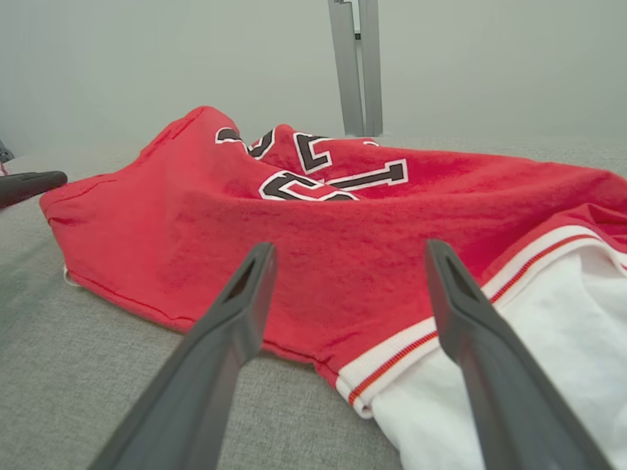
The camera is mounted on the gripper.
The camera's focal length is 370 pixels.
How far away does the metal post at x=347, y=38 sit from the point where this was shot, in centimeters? 61.3cm.
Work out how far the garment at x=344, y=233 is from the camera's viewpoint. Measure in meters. 0.170m.
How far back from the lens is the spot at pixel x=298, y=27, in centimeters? 62.3cm.
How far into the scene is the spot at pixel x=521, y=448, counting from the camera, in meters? 0.056m.
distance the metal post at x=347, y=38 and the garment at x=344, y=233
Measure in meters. 0.557m.
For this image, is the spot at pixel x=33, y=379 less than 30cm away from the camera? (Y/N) Y.
